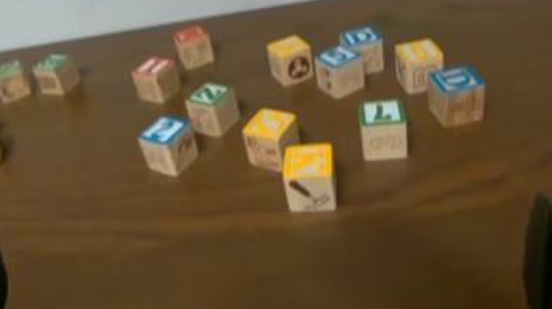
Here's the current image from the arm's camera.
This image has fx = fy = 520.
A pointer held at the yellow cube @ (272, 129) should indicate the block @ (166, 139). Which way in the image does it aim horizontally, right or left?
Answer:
left
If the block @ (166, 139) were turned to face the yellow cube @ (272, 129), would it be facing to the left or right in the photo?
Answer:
right
